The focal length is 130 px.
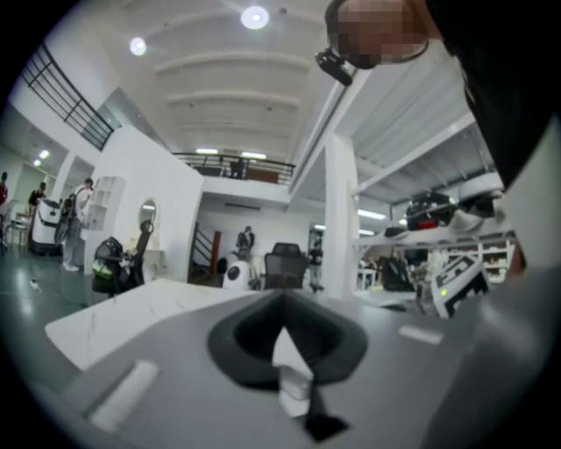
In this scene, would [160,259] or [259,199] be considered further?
[259,199]

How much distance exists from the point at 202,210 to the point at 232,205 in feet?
3.871

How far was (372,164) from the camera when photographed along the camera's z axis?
1880mm

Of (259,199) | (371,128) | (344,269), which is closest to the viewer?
(344,269)

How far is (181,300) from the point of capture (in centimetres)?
46.2

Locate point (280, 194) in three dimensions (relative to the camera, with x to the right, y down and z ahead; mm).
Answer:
(-53, -857, 3601)

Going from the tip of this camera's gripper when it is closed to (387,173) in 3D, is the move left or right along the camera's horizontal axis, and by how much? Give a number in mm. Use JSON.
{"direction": "right", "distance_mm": 648}

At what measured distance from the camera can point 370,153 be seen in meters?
1.718

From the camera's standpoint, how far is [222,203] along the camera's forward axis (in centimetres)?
432.1

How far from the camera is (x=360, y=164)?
1821mm

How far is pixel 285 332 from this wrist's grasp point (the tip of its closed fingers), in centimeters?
41.8

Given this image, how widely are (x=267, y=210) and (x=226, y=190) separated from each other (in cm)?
163.3

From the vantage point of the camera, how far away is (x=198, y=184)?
1.872m

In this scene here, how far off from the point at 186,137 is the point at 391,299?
8.673 metres

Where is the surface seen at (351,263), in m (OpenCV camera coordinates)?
(0.565, 0.315, 0.990)

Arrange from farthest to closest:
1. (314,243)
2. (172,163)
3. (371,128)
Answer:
(314,243)
(172,163)
(371,128)

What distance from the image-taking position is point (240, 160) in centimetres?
375.7

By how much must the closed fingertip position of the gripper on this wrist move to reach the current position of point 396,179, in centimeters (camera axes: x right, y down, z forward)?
(77.0, -36.5, 59.6)

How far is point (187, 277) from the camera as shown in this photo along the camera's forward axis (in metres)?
1.718

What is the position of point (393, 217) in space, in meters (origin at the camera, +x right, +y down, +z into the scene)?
(1.131, -0.082, 1.114)

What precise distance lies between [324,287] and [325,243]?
15.62 inches

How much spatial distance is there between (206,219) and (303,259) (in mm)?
3912

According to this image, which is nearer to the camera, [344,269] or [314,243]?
[344,269]

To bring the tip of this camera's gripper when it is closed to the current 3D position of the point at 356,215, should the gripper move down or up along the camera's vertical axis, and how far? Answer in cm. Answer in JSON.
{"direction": "up", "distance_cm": 14.1}

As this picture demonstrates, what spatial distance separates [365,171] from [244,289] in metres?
2.402

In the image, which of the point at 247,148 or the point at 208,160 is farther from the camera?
the point at 247,148

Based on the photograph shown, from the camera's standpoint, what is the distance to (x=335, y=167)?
116.8 centimetres
